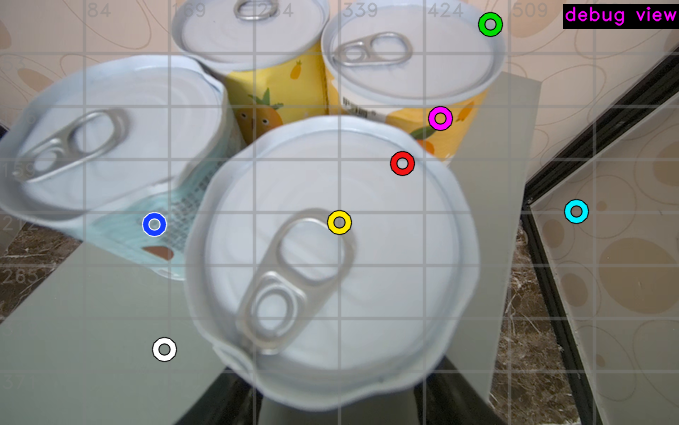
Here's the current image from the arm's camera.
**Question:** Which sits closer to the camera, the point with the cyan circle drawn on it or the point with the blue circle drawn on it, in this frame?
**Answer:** The point with the blue circle drawn on it.

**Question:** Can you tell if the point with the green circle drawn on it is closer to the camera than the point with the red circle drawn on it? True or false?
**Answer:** False.

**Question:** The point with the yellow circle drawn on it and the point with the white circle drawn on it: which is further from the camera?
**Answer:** The point with the white circle drawn on it.

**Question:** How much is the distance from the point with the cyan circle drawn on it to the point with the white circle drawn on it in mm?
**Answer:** About 658 millimetres.

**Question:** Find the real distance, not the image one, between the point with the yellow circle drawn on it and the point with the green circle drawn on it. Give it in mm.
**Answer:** About 107 millimetres.

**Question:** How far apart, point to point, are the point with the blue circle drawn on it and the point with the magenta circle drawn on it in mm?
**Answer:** About 107 millimetres.

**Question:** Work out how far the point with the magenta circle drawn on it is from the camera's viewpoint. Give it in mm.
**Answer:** About 90 millimetres.

